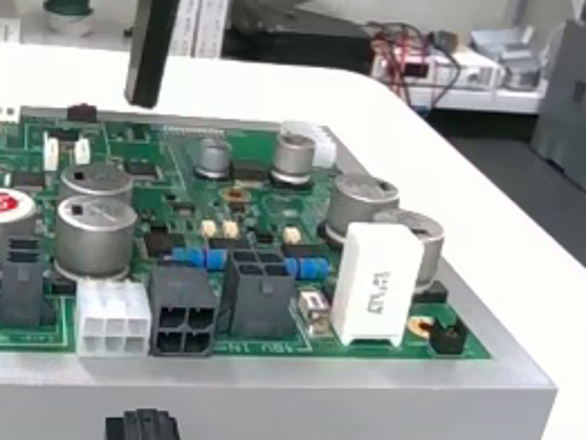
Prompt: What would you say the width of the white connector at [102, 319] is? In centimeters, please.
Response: approx. 1.6 centimeters

